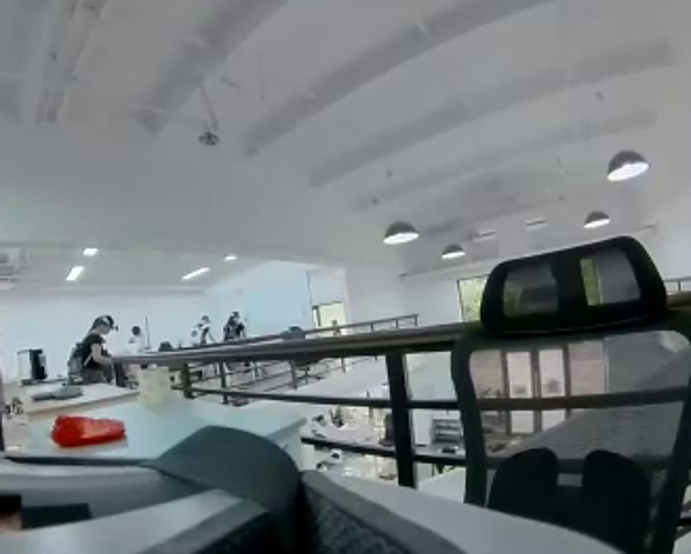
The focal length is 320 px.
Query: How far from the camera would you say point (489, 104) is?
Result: Looks like 3.47 m.
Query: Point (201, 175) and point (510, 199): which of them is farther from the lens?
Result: Point (510, 199) is further.
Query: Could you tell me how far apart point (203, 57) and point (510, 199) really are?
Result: My estimate is 4.52 m.
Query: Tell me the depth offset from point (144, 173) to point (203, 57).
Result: Roughly -1.07 m.
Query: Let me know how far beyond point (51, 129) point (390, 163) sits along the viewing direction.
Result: My estimate is 2.21 m.
